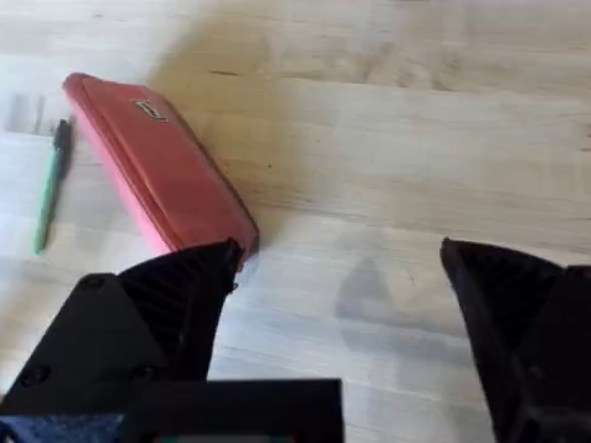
Input: What's the range from the camera to the bag seen at <159, 160>? Reply in plain English.
Output: Measured from the camera, the bag seen at <159, 160> is 40.6 centimeters away.
Input: How far is the bag seen at <159, 160> from the pen seen at <51, 185>? Reply in plain English.
Output: The actual distance between the bag seen at <159, 160> and the pen seen at <51, 185> is close to 17.8 centimeters.
Input: Distance of the pen seen at <51, 185> from the lens? Reply in plain English.
Output: The depth of the pen seen at <51, 185> is 51.0 centimeters.
Input: camera-to-pixel <200, 135> minus camera-to-pixel <548, 138>? Reply in plain English.
Output: Seen from the camera, pixel <200, 135> lies further off than pixel <548, 138> by about 8.7 centimeters.
Input: Say the depth of pixel <205, 167>. Reply in plain English.
Output: Judging by eye, pixel <205, 167> is 44.7 centimeters from the camera.
